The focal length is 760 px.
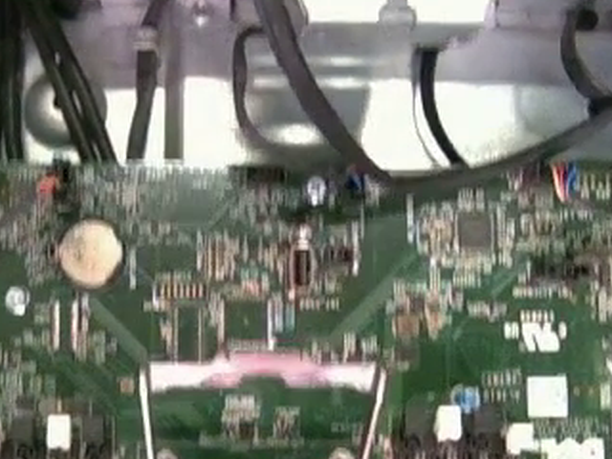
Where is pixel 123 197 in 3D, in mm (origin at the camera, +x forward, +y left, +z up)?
(243, 59, 10)

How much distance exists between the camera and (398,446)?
0.236m

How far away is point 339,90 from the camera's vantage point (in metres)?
0.272

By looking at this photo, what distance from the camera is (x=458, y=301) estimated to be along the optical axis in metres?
0.249

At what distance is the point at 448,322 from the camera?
0.248 metres

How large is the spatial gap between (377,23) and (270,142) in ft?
0.314

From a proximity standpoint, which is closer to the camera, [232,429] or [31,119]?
[232,429]

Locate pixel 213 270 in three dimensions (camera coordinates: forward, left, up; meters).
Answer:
(0.242, 0.030, -0.013)

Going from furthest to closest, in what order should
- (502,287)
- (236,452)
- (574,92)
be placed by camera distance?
(574,92)
(502,287)
(236,452)

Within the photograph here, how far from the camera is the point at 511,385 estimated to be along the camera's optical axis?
246mm

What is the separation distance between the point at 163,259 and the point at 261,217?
3.4 centimetres

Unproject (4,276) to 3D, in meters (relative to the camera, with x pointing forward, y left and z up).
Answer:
(0.234, 0.096, -0.015)

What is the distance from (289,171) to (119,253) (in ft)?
0.208

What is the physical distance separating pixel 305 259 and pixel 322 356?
1.30 inches

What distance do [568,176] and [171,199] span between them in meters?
0.123

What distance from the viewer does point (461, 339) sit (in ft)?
0.811

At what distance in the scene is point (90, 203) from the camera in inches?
9.51

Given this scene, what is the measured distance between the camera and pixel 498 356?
24.8 centimetres

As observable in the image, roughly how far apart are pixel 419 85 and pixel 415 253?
6.2 cm

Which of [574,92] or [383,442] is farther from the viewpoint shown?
[574,92]

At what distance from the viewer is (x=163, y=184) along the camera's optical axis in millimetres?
245

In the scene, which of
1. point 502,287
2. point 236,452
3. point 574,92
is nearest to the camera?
point 236,452
